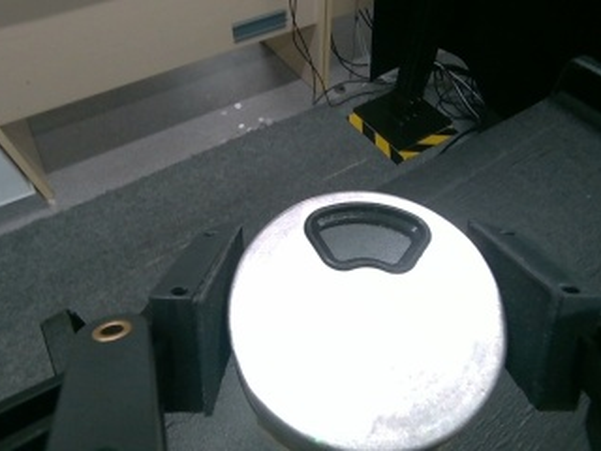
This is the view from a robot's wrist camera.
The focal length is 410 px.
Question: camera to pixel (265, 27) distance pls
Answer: 152.9 centimetres

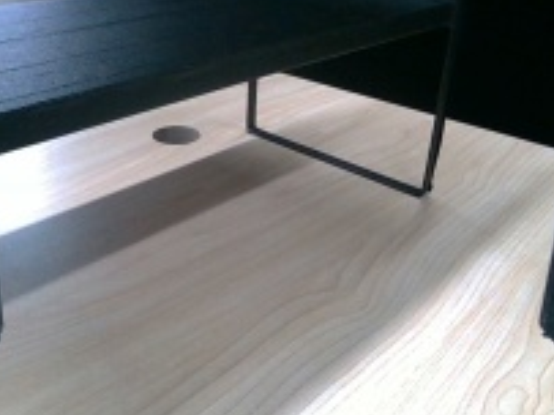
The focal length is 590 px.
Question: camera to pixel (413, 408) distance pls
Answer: 33.4 centimetres

